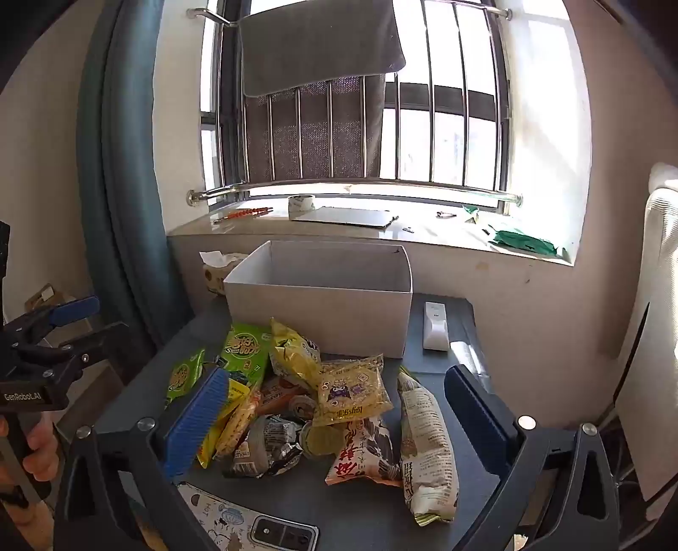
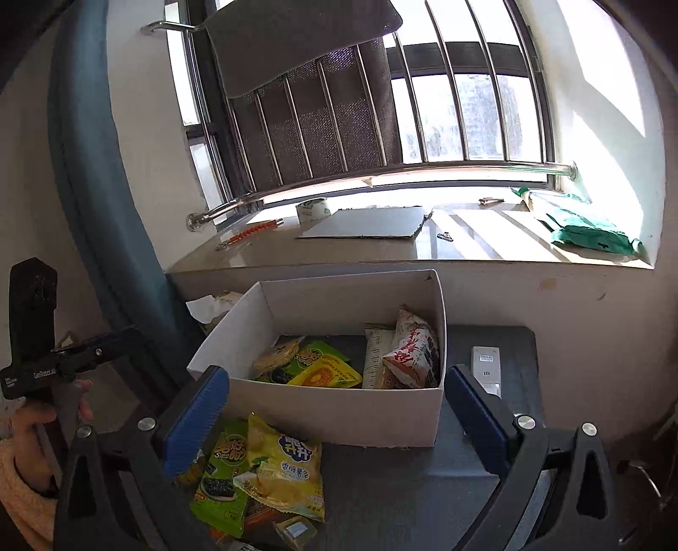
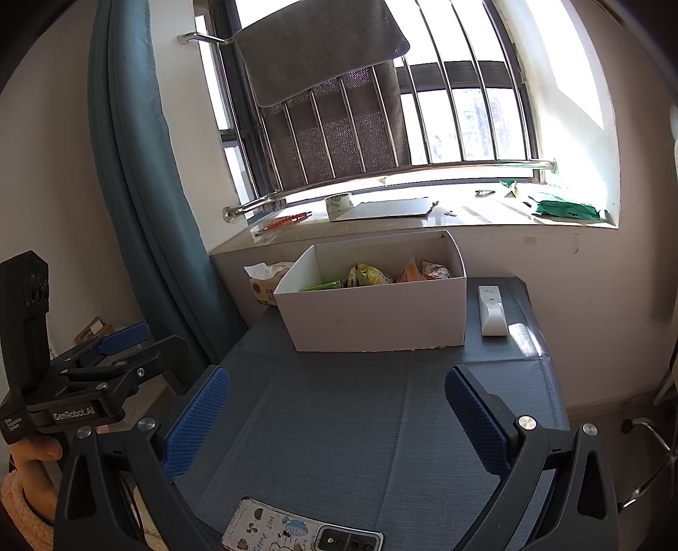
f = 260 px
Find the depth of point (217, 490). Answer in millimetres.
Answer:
around 232 mm
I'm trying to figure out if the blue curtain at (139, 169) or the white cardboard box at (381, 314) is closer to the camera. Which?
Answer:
the white cardboard box
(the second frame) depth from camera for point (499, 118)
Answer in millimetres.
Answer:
around 498 mm
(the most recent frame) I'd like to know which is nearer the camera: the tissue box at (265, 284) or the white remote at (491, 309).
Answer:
the white remote
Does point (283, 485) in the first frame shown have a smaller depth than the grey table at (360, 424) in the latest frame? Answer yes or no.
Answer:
yes
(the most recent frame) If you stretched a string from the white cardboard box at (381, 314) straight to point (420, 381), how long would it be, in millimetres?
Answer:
around 110 mm
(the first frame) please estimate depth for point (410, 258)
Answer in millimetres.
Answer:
around 558 mm
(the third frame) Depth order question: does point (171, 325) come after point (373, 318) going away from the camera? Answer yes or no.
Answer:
yes
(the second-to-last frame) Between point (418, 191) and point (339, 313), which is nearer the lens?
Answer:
point (339, 313)
